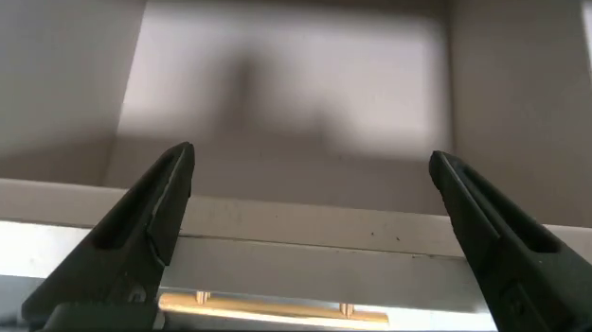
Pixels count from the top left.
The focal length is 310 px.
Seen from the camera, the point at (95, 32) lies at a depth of nine inches.
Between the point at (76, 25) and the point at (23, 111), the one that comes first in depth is the point at (23, 111).
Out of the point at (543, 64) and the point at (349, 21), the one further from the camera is the point at (349, 21).
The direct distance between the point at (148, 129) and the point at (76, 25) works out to three inches.
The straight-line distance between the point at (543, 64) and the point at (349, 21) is six inches.
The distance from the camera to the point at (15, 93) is seven inches.
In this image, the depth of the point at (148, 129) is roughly ten inches.
